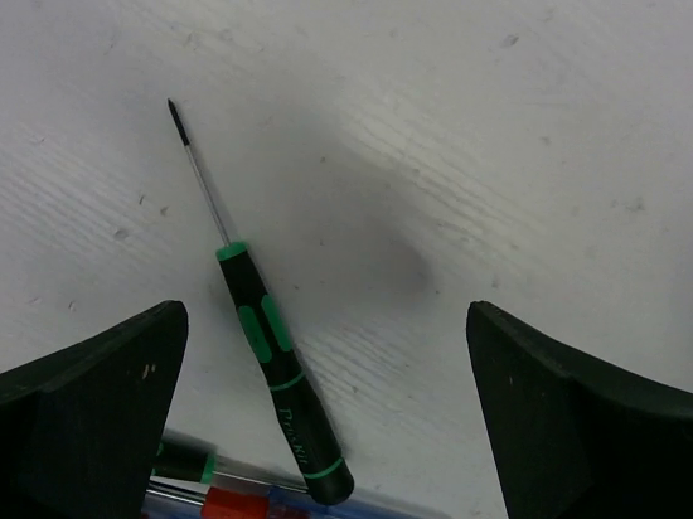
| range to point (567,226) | 173 millimetres |
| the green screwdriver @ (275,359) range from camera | 165 millimetres |
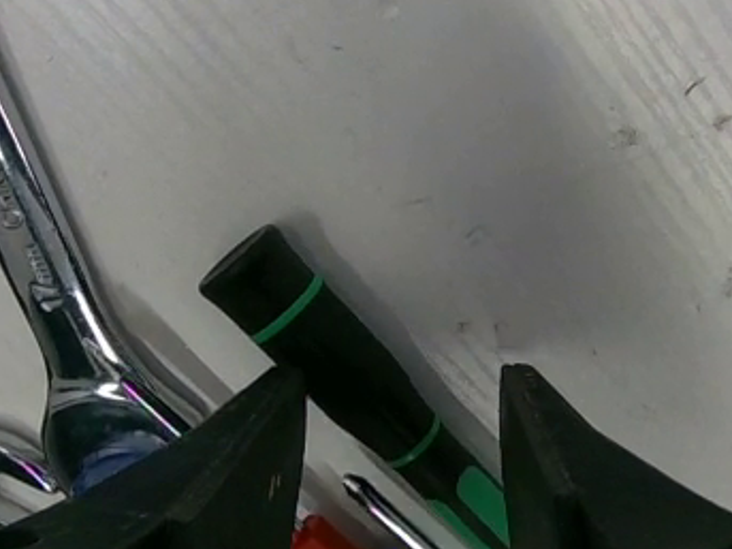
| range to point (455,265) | 154 millimetres |
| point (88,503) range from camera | 87 millimetres |
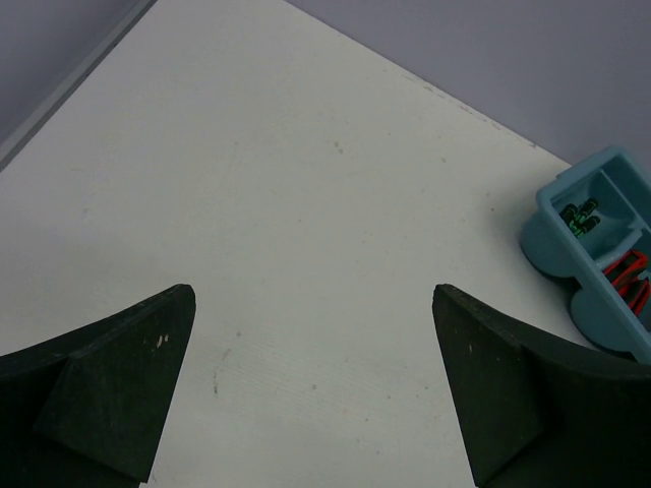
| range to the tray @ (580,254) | 498 millimetres |
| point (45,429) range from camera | 72 millimetres |
